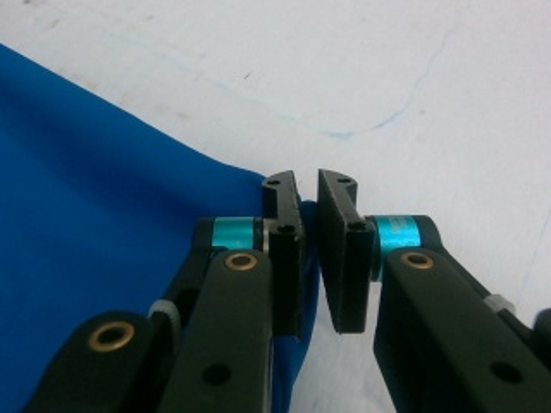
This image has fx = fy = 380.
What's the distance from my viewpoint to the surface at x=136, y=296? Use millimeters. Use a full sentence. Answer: From where the picture was taken, the surface at x=136, y=296 is about 130 mm away.
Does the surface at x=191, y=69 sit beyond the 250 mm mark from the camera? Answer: No
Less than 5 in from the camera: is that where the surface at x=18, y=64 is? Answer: No
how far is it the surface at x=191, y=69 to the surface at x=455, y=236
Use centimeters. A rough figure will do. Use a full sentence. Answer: The surface at x=455, y=236 lies at a distance from the surface at x=191, y=69 of about 15 cm.
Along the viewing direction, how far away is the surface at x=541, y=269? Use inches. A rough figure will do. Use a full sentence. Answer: The surface at x=541, y=269 appears at a camera distance of 6 in.
